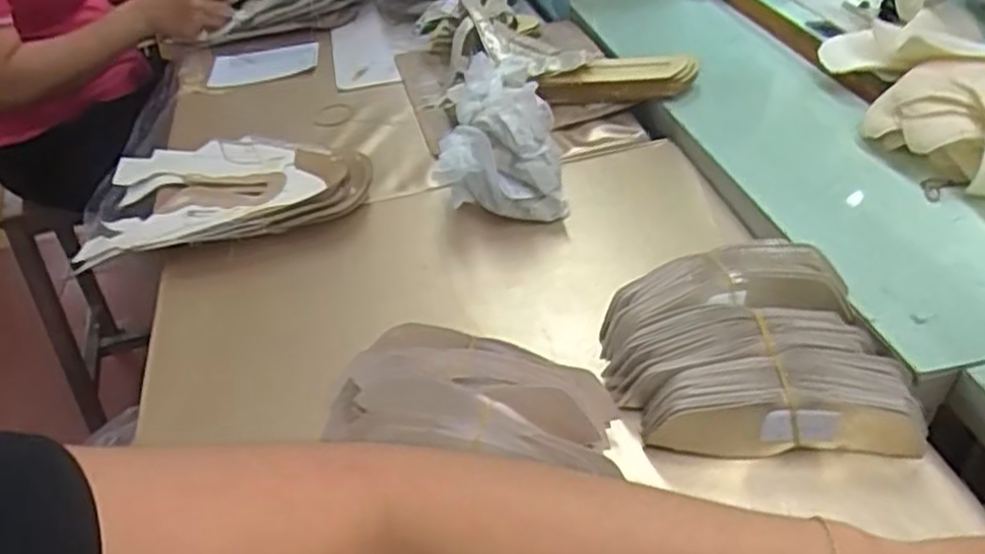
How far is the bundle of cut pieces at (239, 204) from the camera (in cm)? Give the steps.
Endpoints: (80, 248), (368, 191)
True size ≈ 30.4 cm
Size in the image = √((368 - 80)² + (248 - 191)²) = 294 px
Focal length ≈ 740 px
Distance from the camera = focal length × true size / size in the image = 740 × 30.4 / 294 = 76.5 cm
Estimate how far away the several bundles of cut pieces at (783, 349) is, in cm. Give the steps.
Endpoints: (601, 374), (908, 374)
True size ≈ 22.0 cm
Size in the image = 908 - 601 = 307 px
Distance from the camera = focal length × true size / size in the image = 740 × 22.0 / 307 = 53.0 cm
